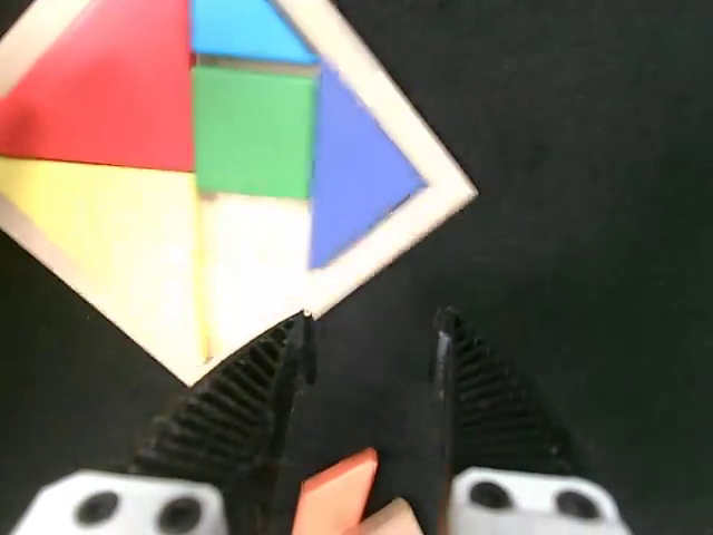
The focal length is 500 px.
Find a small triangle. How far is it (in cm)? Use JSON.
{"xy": [236, 28], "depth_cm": 13.9}
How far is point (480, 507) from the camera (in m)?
0.075
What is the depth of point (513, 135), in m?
0.157
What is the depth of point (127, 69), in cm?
14.2
